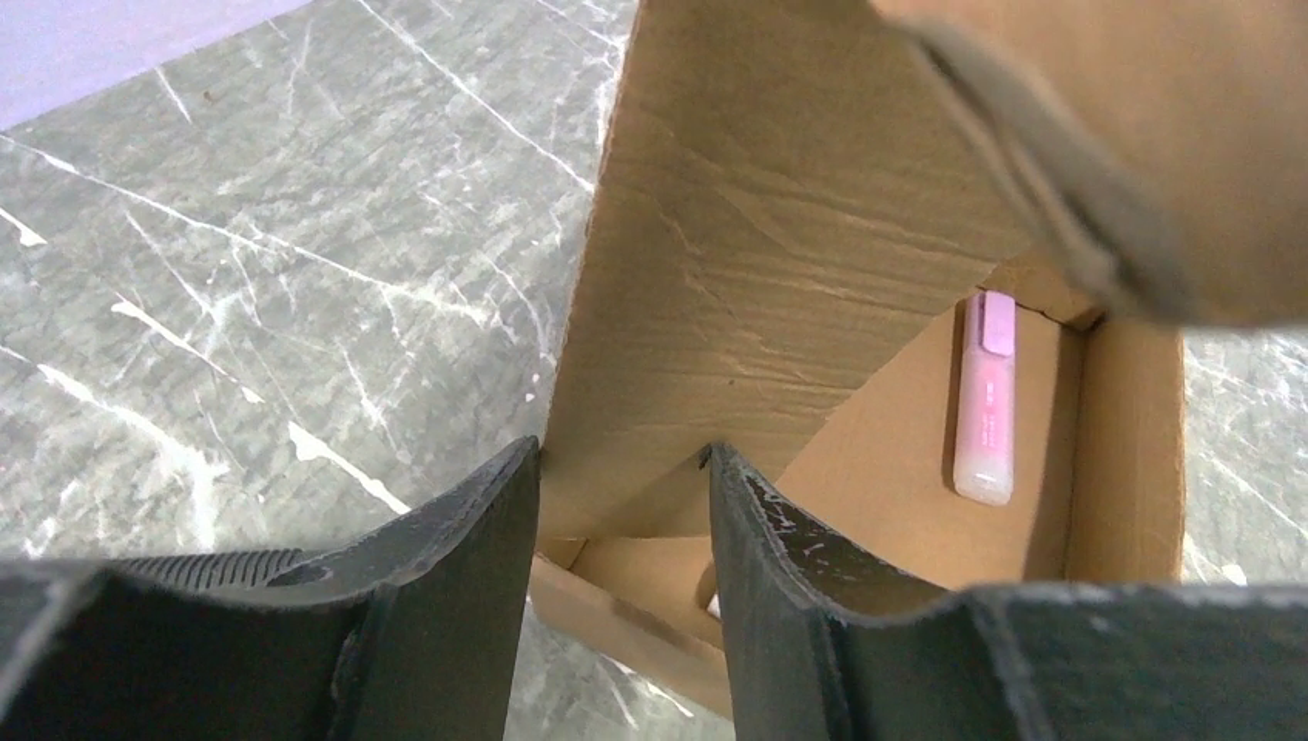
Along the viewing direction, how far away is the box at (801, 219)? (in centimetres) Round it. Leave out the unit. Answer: 10
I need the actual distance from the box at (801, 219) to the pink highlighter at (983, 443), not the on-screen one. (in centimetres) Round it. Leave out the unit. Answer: 23
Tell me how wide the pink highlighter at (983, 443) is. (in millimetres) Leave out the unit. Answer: 23
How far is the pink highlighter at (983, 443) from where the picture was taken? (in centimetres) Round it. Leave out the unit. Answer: 28
